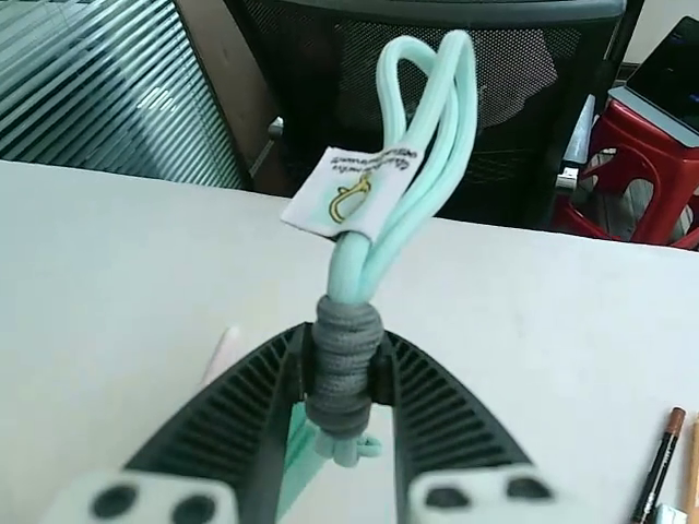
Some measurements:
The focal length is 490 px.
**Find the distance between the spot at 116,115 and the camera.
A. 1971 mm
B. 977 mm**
B.

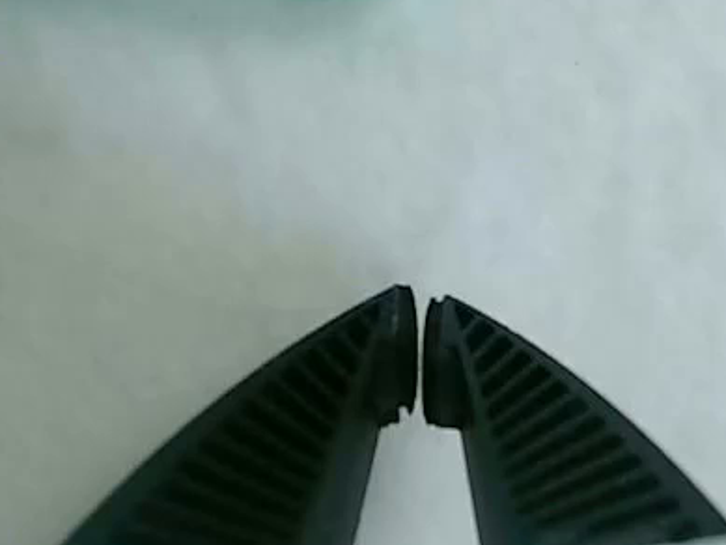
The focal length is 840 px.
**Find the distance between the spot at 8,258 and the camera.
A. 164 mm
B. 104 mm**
A.

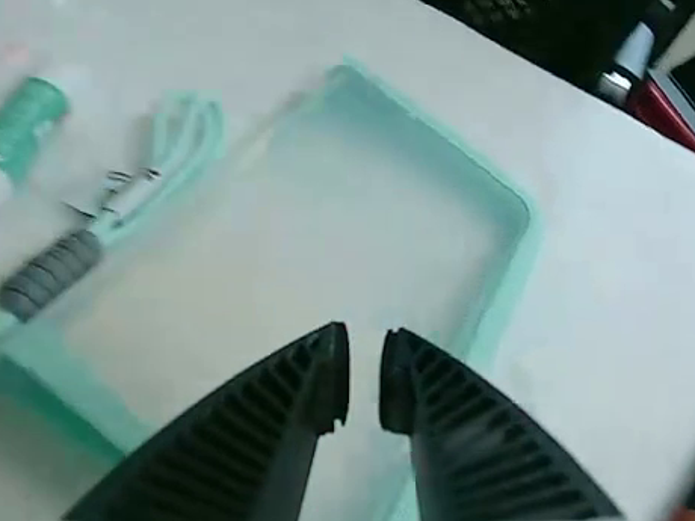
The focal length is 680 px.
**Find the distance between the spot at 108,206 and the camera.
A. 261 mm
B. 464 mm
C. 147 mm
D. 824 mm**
A.

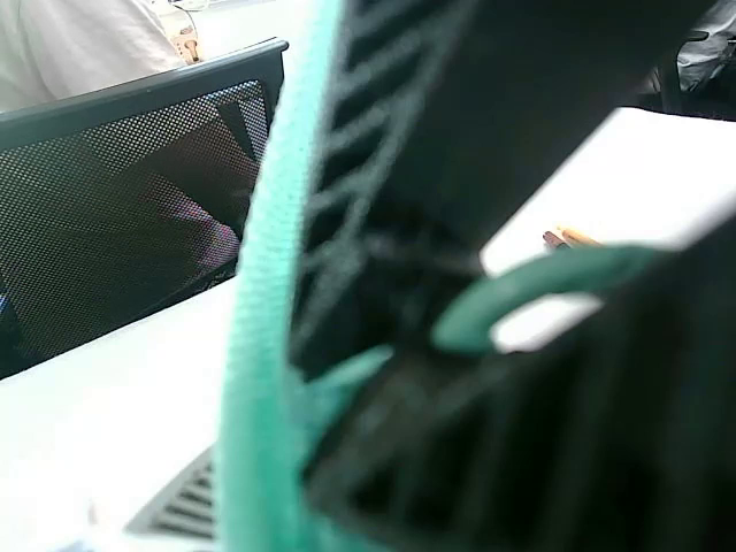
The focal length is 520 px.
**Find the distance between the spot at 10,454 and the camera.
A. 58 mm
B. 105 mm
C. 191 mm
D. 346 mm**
D.

